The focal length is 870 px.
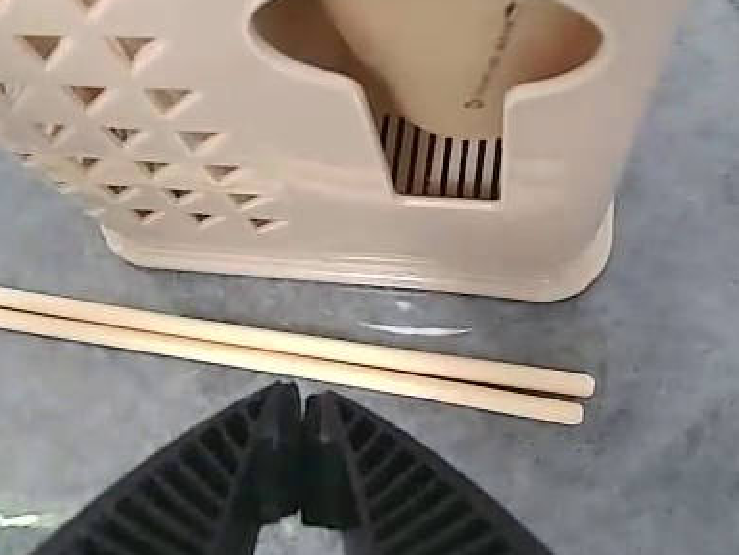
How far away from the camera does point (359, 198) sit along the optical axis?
0.184 meters

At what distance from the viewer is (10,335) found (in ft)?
0.815

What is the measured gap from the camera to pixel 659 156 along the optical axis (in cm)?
23.5

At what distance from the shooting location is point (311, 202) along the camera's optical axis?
0.191 m

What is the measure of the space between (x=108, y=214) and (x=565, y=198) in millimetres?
114

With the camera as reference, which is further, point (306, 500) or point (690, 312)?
point (690, 312)

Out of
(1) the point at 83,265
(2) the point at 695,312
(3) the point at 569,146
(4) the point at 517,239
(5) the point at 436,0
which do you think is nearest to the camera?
(5) the point at 436,0

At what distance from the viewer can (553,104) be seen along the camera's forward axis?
13.7 cm

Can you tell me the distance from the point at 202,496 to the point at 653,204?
0.164 m

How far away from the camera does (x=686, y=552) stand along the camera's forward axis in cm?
20.6

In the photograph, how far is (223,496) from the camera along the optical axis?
0.107m

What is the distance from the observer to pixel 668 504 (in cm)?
21.0

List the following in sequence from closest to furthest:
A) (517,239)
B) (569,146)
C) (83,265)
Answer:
(569,146) → (517,239) → (83,265)

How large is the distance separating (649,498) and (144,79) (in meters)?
0.150

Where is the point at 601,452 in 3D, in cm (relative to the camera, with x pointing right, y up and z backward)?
(5.6, -4.2, -21.5)

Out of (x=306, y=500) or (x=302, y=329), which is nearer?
(x=306, y=500)

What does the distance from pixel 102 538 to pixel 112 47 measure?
76mm

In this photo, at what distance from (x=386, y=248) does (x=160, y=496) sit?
121 millimetres

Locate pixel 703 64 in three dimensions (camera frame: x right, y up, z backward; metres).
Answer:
(0.091, 0.058, -0.242)

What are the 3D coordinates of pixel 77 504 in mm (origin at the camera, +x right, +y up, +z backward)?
(-77, -60, -231)

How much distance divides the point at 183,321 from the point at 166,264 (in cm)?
1.8

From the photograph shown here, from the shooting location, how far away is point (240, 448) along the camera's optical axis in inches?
4.64

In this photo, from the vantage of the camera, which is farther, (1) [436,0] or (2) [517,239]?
(2) [517,239]
